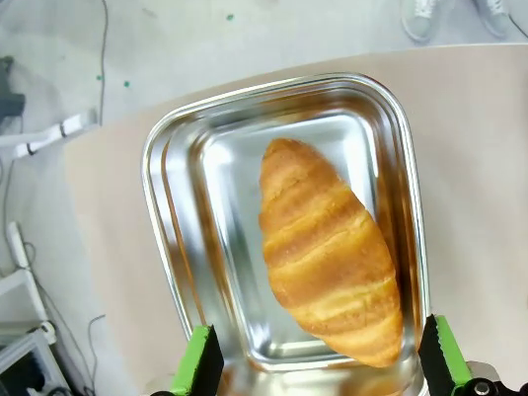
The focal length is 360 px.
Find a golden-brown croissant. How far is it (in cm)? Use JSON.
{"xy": [327, 253], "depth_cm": 17.4}
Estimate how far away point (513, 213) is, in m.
0.198
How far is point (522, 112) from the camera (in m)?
0.181
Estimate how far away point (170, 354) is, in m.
0.258
